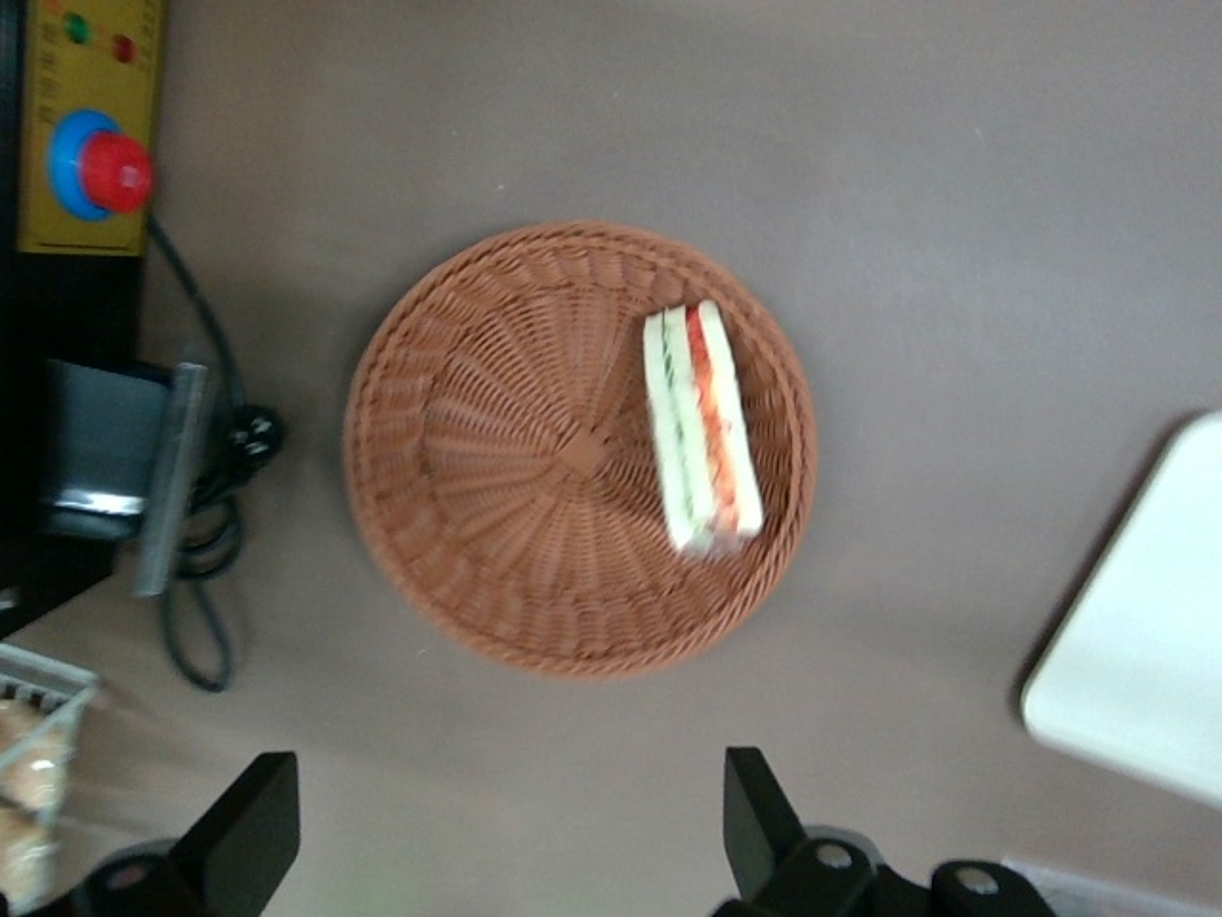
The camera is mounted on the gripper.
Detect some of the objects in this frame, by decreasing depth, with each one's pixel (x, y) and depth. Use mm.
- brown wicker basket: [499, 467], 493 mm
- wrapped sandwich: [711, 497], 388 mm

